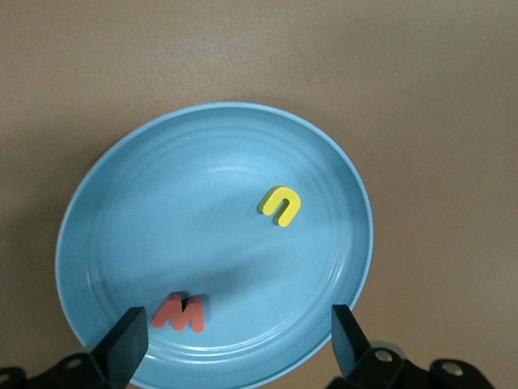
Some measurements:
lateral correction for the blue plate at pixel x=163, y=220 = 0.050 m left
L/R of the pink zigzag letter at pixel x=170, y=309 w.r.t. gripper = left
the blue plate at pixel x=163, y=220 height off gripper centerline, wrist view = 0.040 m up
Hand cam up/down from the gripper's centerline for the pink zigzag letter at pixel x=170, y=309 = down
